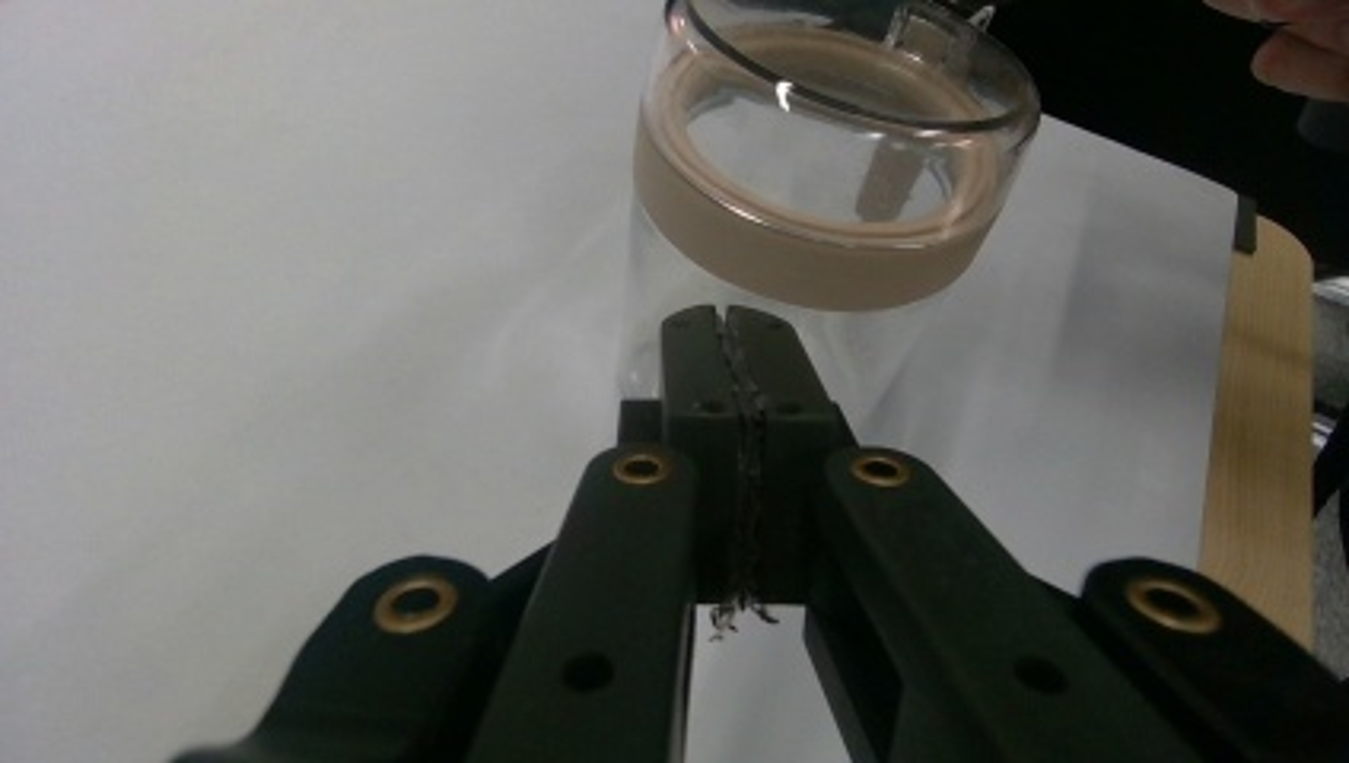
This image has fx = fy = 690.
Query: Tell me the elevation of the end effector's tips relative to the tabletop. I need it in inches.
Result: 3.4 inches
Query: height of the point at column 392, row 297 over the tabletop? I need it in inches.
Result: 0.0 inches
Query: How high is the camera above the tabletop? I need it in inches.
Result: 6.9 inches
